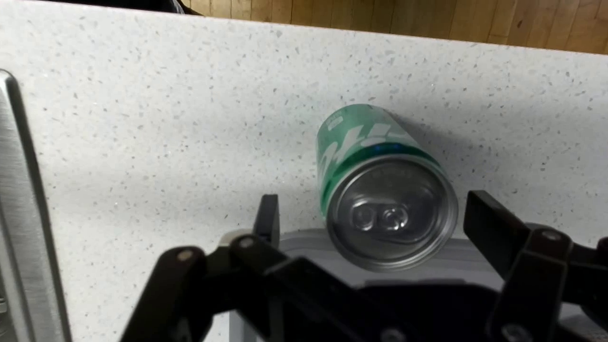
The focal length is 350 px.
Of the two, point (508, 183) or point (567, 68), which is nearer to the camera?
point (567, 68)

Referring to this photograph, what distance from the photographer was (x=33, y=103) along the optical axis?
0.23m

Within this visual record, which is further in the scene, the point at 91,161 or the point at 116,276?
the point at 116,276

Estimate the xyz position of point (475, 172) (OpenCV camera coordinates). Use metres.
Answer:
(0.119, 0.004, 0.245)

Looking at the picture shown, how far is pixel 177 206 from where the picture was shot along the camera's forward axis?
0.836ft

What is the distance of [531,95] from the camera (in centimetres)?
22.6

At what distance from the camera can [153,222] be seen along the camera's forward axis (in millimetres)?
259

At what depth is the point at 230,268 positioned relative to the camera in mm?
110

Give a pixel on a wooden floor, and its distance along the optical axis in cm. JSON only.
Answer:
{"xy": [427, 18], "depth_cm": 97.8}

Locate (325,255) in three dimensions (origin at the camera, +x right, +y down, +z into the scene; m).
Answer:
(0.014, 0.068, 0.264)

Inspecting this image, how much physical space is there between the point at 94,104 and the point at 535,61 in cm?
28.6

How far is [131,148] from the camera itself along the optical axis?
24.0cm

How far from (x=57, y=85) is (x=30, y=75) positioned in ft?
0.06

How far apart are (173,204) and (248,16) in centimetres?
86.7

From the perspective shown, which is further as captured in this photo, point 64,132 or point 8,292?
point 8,292

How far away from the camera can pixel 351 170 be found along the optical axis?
5.31 inches

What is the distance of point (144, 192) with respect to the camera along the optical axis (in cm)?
25.1

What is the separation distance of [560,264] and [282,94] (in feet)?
0.57
